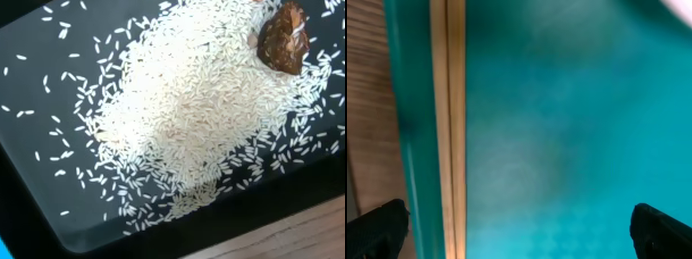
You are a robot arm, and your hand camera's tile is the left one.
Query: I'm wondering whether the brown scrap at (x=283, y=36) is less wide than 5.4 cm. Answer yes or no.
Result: Yes.
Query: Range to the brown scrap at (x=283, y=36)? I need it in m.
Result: Close to 0.201 m.
